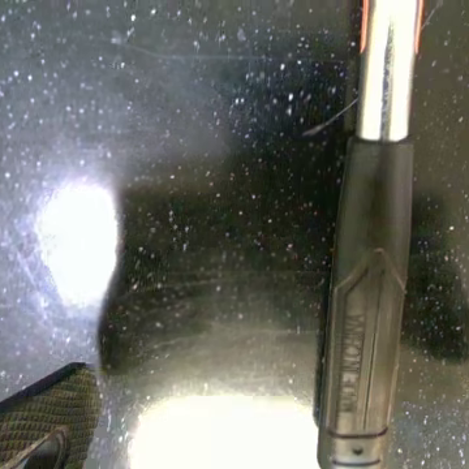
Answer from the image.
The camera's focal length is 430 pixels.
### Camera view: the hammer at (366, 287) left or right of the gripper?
right

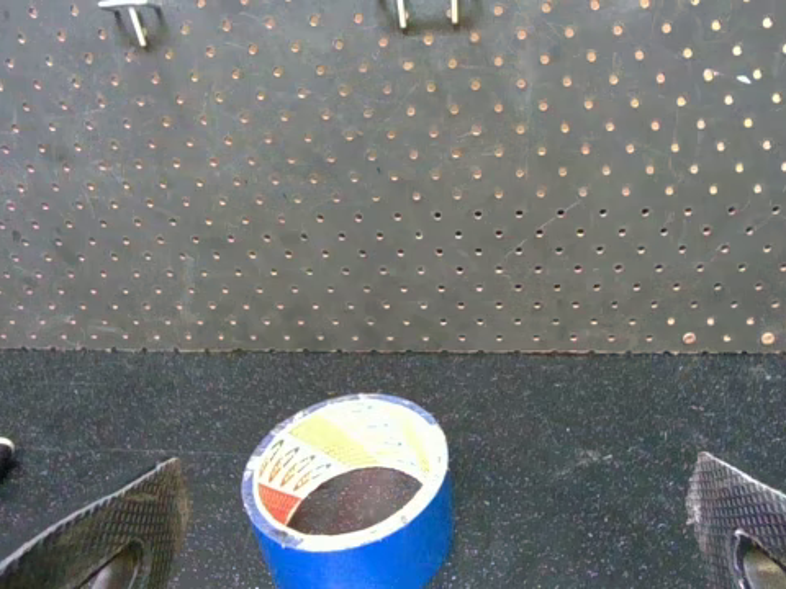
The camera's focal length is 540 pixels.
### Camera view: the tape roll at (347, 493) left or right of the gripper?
left

